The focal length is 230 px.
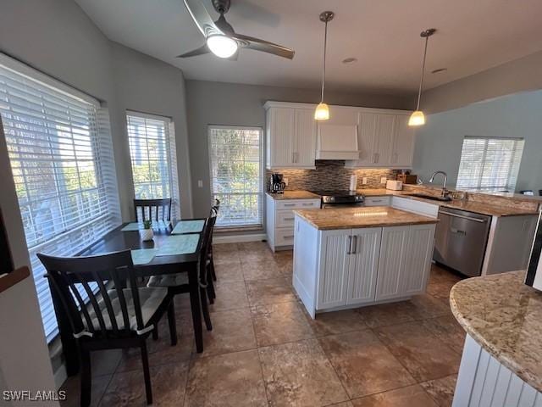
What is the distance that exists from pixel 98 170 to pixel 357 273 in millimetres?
2758

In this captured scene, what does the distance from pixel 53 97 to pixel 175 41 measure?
133 cm

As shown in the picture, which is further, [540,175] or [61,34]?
[540,175]

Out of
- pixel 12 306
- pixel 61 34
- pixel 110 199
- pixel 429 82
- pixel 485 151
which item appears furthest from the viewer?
pixel 485 151

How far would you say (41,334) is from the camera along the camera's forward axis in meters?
1.03

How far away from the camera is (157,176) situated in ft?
10.0

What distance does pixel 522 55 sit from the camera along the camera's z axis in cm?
265

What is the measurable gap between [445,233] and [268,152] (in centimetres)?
282

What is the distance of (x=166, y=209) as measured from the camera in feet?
9.36

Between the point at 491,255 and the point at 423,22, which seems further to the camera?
the point at 491,255

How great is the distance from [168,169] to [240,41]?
2029 millimetres

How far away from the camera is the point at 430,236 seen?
2168mm

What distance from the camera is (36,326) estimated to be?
3.27 ft

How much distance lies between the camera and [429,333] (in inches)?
78.4

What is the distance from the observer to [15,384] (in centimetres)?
87

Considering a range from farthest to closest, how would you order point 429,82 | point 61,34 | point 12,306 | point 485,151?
point 485,151 → point 429,82 → point 61,34 → point 12,306

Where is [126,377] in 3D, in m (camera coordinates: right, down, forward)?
(-1.00, 1.21, 1.58)

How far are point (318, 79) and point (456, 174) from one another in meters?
3.43

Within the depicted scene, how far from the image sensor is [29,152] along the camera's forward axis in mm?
1484

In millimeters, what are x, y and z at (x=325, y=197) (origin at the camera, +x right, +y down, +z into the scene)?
(870, -88, 3623)

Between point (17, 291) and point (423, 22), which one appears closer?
point (17, 291)

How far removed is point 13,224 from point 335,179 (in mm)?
4117

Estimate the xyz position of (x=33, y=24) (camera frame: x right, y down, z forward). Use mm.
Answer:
(-1555, -1173, 1490)
